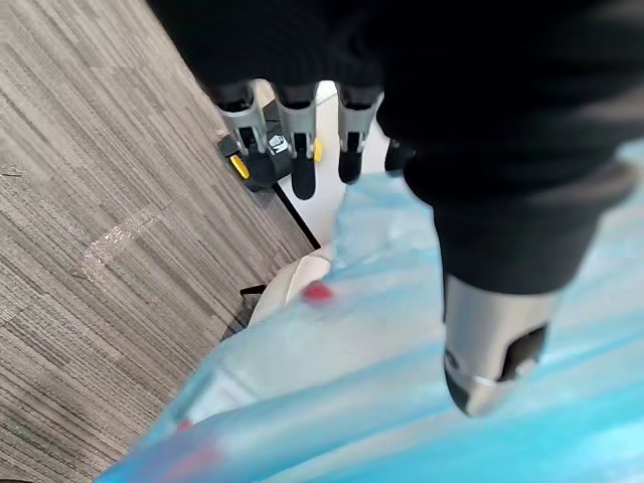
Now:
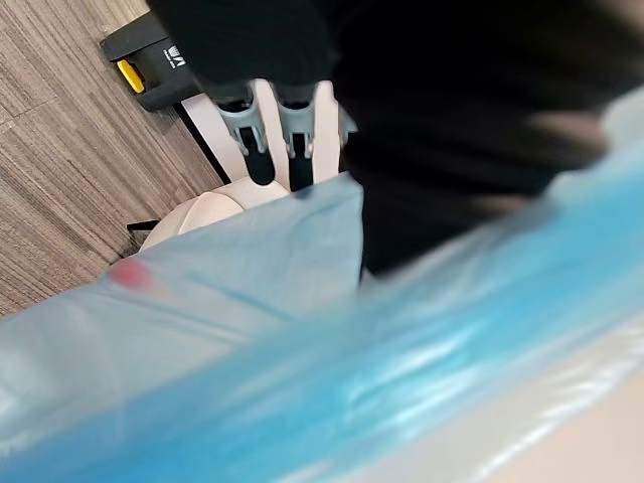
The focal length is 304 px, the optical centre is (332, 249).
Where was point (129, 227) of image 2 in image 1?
[241, 292]
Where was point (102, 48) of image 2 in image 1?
[219, 148]
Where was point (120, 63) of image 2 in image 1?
[232, 158]
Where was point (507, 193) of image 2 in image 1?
on the gripper
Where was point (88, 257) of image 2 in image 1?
[212, 320]
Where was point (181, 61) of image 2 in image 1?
[279, 149]
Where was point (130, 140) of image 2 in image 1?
[240, 217]
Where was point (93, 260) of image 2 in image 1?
[215, 323]
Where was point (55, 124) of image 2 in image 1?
[189, 212]
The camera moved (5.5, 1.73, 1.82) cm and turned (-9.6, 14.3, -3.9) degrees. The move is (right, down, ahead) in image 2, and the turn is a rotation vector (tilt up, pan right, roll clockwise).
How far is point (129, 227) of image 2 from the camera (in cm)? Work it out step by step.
Same point in image 1: (241, 292)
Lens distortion: small
Without the rotation = (241, 292) rotated by (9.6, -14.3, 3.9) degrees = (149, 233)
Disparity in x = 149 − 129 = 20 px
Pixels from centre = 149 − 332 = -183 px
Depth = (focal length × move right − pixels from centre × move ahead) ÷ disparity = (304 × 5.5 − (-183) × 1.82) ÷ 20 = (1672 − (-333.06)) ÷ 20 = 2005.06 ÷ 20 = 100.3 cm
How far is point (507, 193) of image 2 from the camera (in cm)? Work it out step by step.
Same point in image 1: it moves with the camera, so can't triangulate
Depth ≈ 7.1 cm
